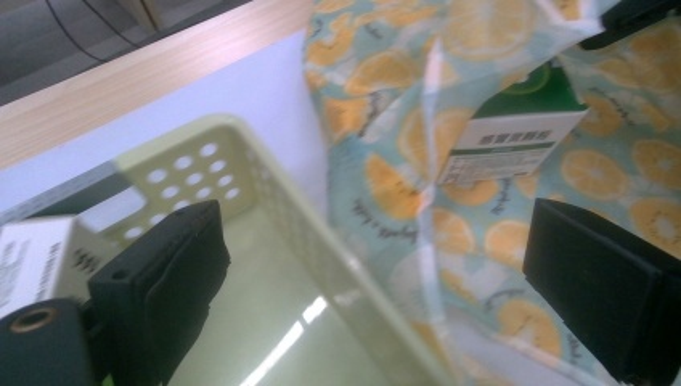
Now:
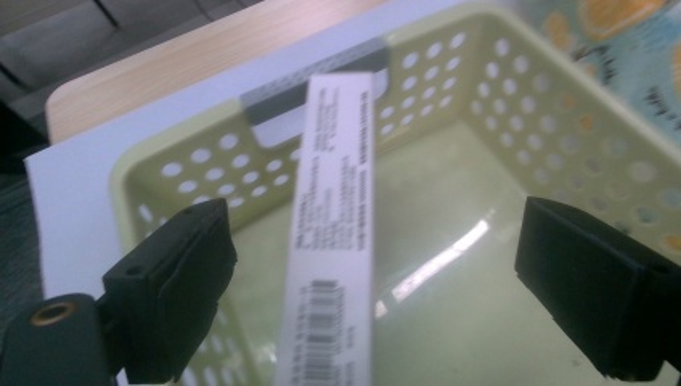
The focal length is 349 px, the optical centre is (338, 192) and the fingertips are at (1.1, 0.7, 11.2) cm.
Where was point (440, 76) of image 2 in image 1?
[209, 178]
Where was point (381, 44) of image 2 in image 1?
[113, 169]
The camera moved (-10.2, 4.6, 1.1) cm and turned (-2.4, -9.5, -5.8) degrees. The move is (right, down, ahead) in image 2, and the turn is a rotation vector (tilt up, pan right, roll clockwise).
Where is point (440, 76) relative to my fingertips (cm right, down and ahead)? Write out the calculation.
Match in image 1: (209, 178)
Lens distortion: small
With the camera's turn undone = (209, 178) rotated by (2.4, 9.5, 5.8) degrees = (274, 155)
Parallax in x = 274 - 440 = -166 px
Pixels from centre = 274 - 338 = -64 px
Depth = (focal length * move right - pixels from centre * move ahead) / parallax = (349 * (-10.2) - (-64) * 1.1) / (-166) = (-3559.8 - (-70.4)) / (-166) = -3489.4 / (-166) = 21.0 cm
Right of the camera = (x - centre x) * depth / focal length = (440 - 338) * 21.0 / 349 = 6.1 cm
Down from the camera = (y - centre y) * depth / focal length = (76 - 192) * 21.0 / 349 = -7.0 cm
From the fingertips = (right, down, depth) - fingertips = (6.1, -7.0, 21.0) - (1.1, 0.7, 11.2) = (5.0, -7.7, 9.8) cm
Is that point where the fingertips would close? no
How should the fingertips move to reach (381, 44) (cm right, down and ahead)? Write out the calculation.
Match in image 1: (113, 169)
Lens distortion: small
With the camera's turn undone = (113, 169) rotated by (2.4, 9.5, 5.8) degrees = (191, 139)
Parallax in x = 191 - 381 = -190 px
Pixels from centre = 191 - 338 = -147 px
Depth = (focal length * move right - pixels from centre * move ahead) / parallax = (349 * (-10.2) - (-147) * 1.1) / (-190) = (-3559.8 - (-161.7)) / (-190) = -3398.1 / (-190) = 17.9 cm
Right of the camera = (x - centre x) * depth / focal length = (381 - 338) * 17.9 / 349 = 2.2 cm
Down from the camera = (y - centre y) * depth / focal length = (44 - 192) * 17.9 / 349 = -7.6 cm
From the fingertips = (right, down, depth) - fingertips = (2.2, -7.6, 17.9) - (1.1, 0.7, 11.2) = (1.1, -8.3, 6.7) cm
Is that point where the fingertips would close? no
